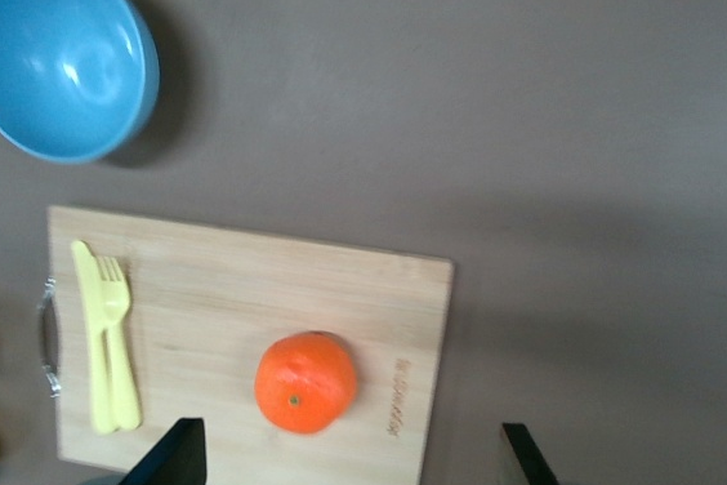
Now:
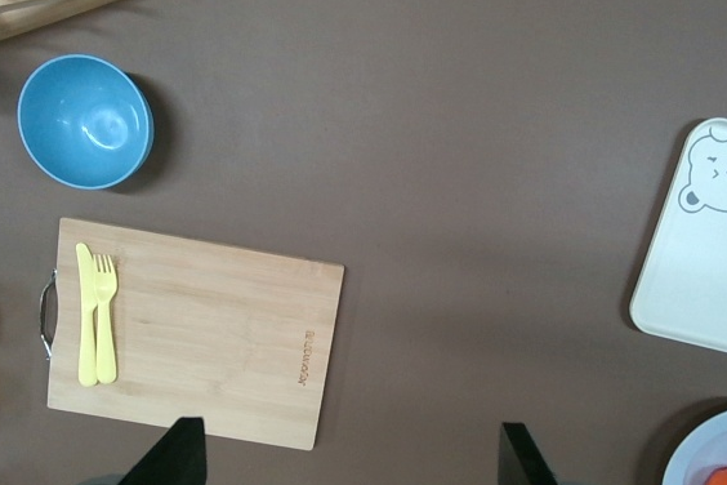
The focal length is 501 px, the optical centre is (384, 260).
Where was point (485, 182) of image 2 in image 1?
[686, 115]
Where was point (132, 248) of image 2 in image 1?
[145, 245]
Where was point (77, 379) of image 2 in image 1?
[93, 423]
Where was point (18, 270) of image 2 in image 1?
[9, 279]
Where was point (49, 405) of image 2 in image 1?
[64, 454]
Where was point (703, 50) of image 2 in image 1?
out of view
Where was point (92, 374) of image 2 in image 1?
[109, 417]
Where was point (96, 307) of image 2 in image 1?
[105, 329]
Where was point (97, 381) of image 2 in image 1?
[117, 426]
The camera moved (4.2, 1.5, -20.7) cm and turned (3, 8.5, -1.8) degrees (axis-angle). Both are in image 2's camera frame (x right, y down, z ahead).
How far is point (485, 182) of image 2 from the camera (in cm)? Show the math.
Same point in image 1: (686, 115)
Lens distortion: small
Without the rotation = (686, 115) rotated by (-3, -8.5, 1.8) degrees = (593, 160)
Disparity in x = 593 − 485 = 108 px
Pixels from centre = 593 − 384 = 209 px
Depth = (focal length × move right − pixels from centre × move ahead) ÷ disparity = (501 × 4.2 − 209 × (-20.7)) ÷ 108 = (2104.2 − (-4326.3)) ÷ 108 = 6430.5 ÷ 108 = 59.5 cm
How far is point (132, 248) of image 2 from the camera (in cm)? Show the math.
Same point in image 1: (145, 245)
Lens distortion: small
Without the rotation = (145, 245) rotated by (-3, -8.5, 1.8) degrees = (46, 262)
Disparity in x = 46 − 132 = -86 px
Pixels from centre = 46 − 384 = -338 px
Depth = (focal length × move right − pixels from centre × move ahead) ÷ disparity = (501 × 4.2 − (-338) × (-20.7)) ÷ (-86) = (2104.2 − 6996.6) ÷ (-86) = -4892.4 ÷ (-86) = 56.9 cm
